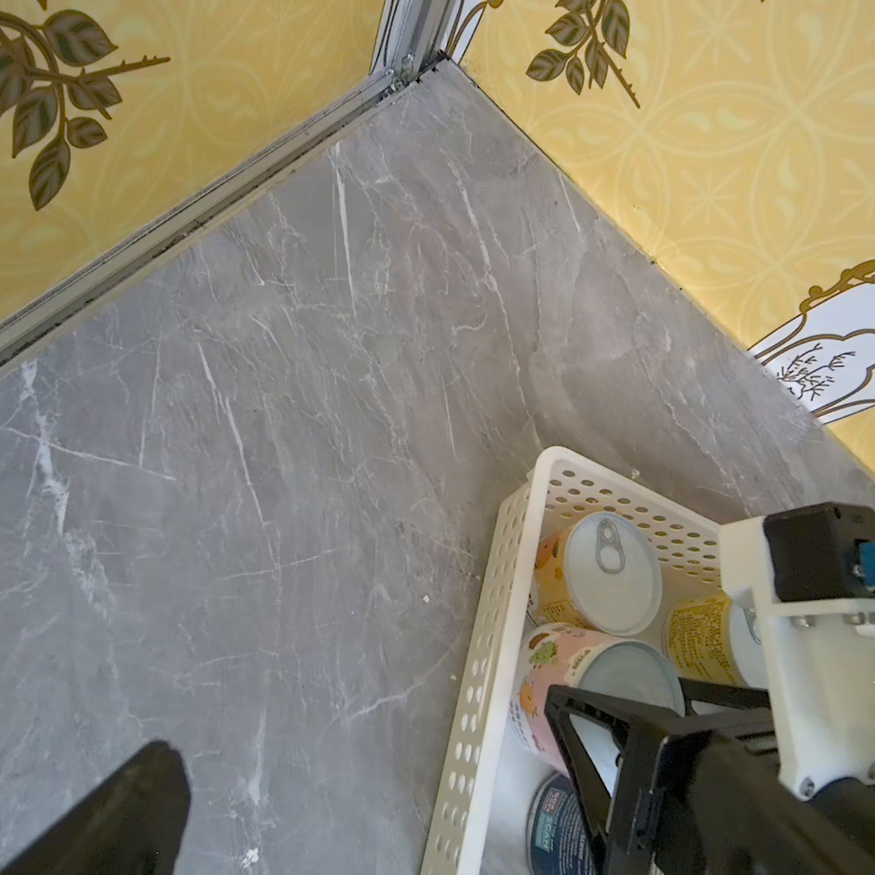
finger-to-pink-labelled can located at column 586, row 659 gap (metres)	0.224
